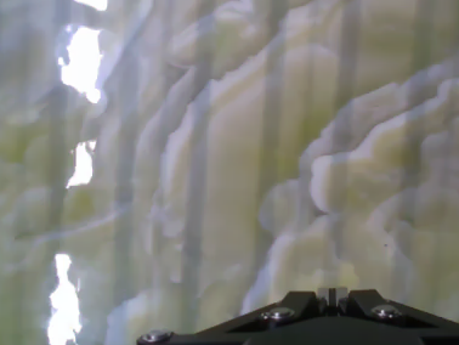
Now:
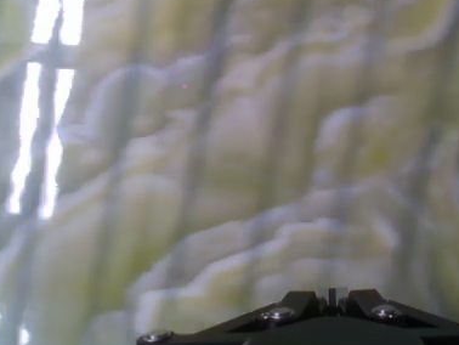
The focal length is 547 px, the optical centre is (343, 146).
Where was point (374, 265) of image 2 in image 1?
out of view
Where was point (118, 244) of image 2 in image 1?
[283, 116]
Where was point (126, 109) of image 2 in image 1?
out of view
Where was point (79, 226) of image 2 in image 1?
[244, 102]
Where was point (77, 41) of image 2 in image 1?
out of view
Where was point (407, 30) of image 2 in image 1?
out of view
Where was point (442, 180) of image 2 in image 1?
out of view
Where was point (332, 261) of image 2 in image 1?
out of view
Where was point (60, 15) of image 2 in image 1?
out of view
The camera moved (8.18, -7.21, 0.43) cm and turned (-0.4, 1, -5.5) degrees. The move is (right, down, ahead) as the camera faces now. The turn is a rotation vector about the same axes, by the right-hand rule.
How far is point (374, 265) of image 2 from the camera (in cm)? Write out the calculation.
Same point in image 1: out of view, so can't triangulate
Depth by eye ≈ 28.9 cm
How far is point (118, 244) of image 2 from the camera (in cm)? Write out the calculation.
Same point in image 1: (283, 116)
Lens distortion: small
Corrected for the turn = (283, 116) rotated by (0.4, -1, 5.5) degrees = (277, 106)
Disparity in x = 277 - 118 = 159 px
Pixels from centre = 277 - 343 = -66 px
Depth = (focal length × move right - pixels from centre × move ahead) / disparity = (547 × 8.18 - (-66) × 0.43) / 159 = (4474.46 - (-28.38)) / 159 = 4502.84 / 159 = 28.3 cm
